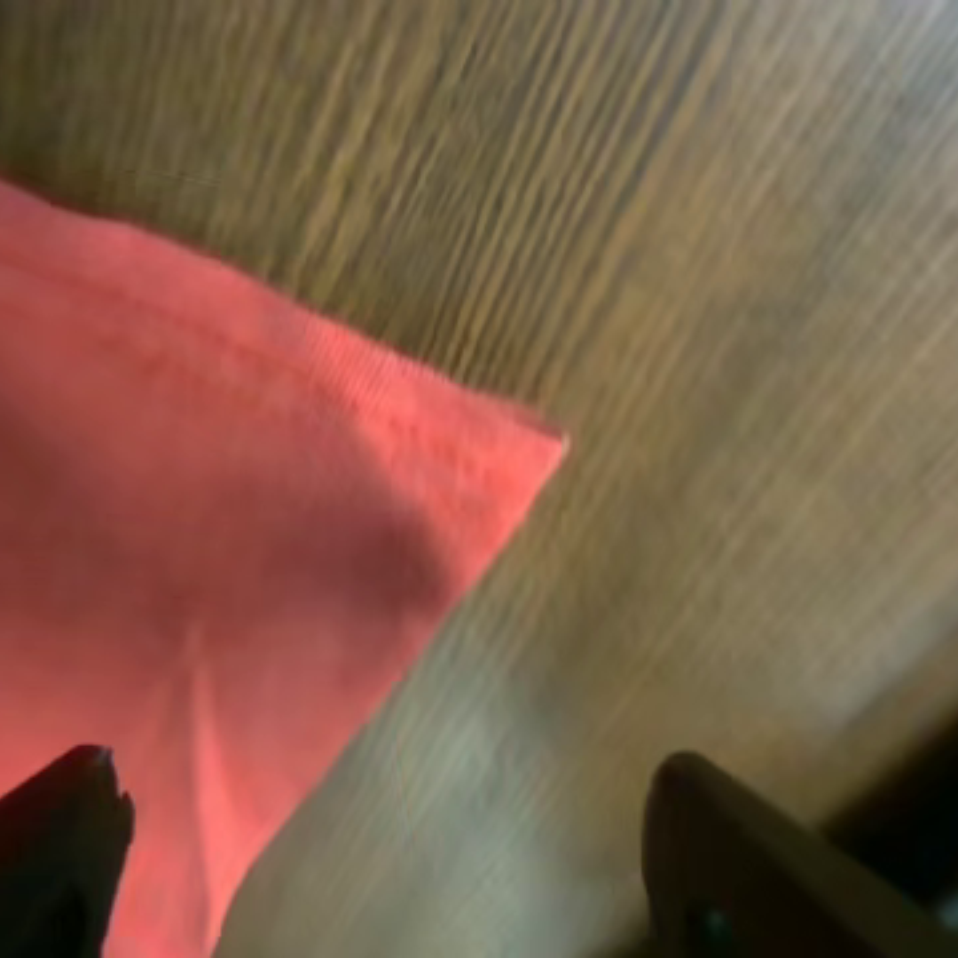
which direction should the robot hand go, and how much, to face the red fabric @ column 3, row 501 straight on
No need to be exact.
6 centimeters to the left and 1 centimeter up, roughly.

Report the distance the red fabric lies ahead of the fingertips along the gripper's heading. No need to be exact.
Around 5 centimeters forward.

